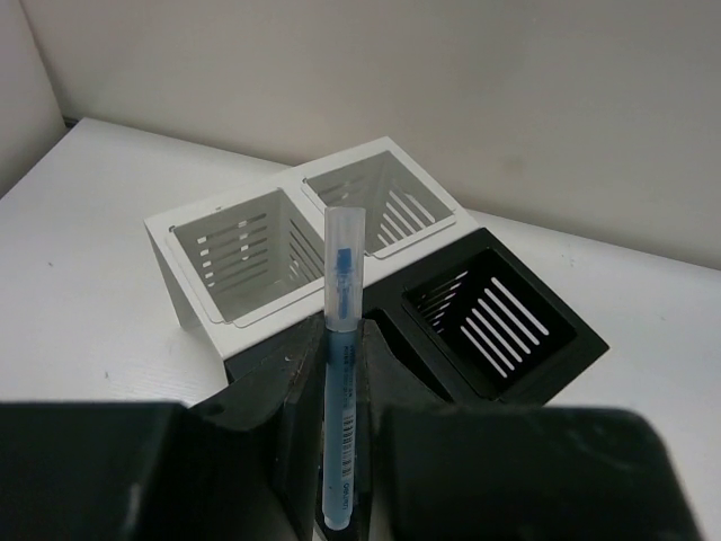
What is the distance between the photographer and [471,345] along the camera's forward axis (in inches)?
13.49

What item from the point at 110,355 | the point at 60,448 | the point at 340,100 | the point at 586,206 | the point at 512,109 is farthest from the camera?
the point at 586,206

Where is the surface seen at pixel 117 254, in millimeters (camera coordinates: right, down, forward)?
(-218, -21, 400)

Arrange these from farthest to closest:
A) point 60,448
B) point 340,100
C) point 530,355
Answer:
point 340,100 → point 530,355 → point 60,448

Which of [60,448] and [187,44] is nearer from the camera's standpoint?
[60,448]

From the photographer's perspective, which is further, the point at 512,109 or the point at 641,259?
the point at 641,259

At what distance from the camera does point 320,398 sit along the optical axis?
0.422 ft

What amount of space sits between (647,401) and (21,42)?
677mm

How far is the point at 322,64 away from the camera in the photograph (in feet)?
1.326

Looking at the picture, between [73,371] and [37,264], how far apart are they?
0.390 feet

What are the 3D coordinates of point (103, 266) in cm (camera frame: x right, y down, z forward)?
(-22.6, -1.0, 39.0)

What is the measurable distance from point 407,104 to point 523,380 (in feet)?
0.955

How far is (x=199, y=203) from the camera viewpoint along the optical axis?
0.274 meters

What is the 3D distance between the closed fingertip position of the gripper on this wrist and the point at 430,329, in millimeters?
103

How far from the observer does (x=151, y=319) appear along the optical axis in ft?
1.197

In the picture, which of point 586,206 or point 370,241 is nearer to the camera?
point 370,241

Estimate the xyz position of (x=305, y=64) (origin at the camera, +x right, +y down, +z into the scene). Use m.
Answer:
(-0.046, -0.197, 0.407)

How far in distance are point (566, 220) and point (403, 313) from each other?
0.328 metres

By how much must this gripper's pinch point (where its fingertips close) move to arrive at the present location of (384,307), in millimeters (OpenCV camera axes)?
(22, 0, 96)

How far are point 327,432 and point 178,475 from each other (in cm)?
11.0

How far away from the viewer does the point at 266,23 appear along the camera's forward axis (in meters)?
0.384

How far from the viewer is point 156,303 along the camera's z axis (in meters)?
0.375

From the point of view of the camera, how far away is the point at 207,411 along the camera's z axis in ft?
0.228

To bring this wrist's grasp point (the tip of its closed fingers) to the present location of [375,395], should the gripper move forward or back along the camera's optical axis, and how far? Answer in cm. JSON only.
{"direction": "back", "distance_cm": 6.7}

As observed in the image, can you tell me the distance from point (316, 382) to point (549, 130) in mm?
390

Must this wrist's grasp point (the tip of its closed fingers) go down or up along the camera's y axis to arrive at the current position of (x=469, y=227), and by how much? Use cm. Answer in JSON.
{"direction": "up", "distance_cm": 5.1}

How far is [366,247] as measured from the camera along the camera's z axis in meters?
0.407
